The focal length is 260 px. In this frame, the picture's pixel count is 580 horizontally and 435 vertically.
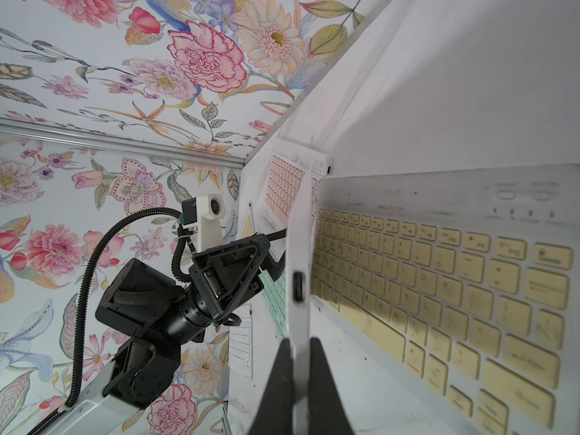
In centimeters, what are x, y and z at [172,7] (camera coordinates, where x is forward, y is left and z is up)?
(33.8, 15.6, 26.2)

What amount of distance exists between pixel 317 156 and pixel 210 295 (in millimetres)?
217

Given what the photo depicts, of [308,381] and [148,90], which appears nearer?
[308,381]

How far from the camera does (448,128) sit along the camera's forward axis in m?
0.18

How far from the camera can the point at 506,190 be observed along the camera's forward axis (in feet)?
0.44

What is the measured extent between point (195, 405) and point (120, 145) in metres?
0.77

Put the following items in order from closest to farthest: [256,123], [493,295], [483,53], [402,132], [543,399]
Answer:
[543,399], [493,295], [483,53], [402,132], [256,123]

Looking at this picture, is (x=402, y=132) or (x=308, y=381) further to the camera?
(x=402, y=132)

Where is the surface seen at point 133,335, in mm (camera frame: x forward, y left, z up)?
(310, 182, -128)

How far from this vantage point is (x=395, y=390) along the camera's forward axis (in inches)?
8.63

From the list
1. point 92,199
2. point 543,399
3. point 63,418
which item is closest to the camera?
point 543,399

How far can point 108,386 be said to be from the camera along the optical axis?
31.5cm

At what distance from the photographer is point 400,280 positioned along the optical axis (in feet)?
0.65

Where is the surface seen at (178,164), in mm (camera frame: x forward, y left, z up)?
(843, 362, 164)

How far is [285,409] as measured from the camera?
2.55 inches

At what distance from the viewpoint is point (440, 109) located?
0.19m

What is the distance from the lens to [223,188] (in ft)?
2.95

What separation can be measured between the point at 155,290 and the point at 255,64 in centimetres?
36.0

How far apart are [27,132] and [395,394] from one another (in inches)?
38.13

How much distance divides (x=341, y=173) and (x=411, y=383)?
8.16 inches

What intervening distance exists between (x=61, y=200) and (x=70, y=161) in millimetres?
106

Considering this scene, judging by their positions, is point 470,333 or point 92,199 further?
point 92,199

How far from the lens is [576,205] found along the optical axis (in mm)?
109
